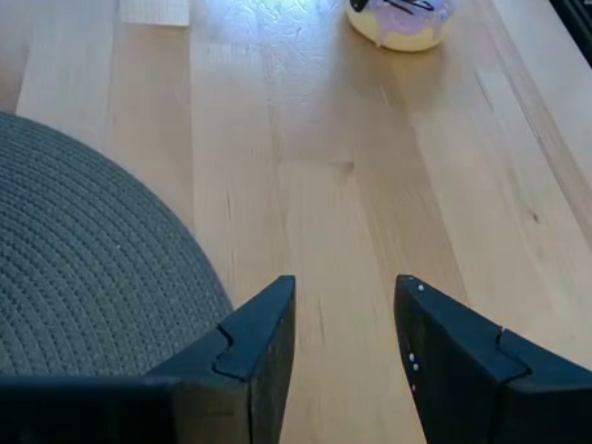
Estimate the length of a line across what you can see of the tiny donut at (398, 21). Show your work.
Physical size ≈ 7.5 cm
Edge pixels: (348, 16), (450, 16)
Apparent size = 450 − 348 = 102 px
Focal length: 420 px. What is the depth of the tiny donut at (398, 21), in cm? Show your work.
Distance = focal length × physical size ÷ apparent size = 420 × 7.5 ÷ 102 = 30.9 cm
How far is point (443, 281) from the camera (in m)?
0.228
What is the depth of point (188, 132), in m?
0.244
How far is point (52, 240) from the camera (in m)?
0.198
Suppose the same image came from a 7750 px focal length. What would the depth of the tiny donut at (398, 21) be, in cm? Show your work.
Distance = focal length × physical size ÷ apparent size = 7750 × 7.5 ÷ 102 = 569.9 cm
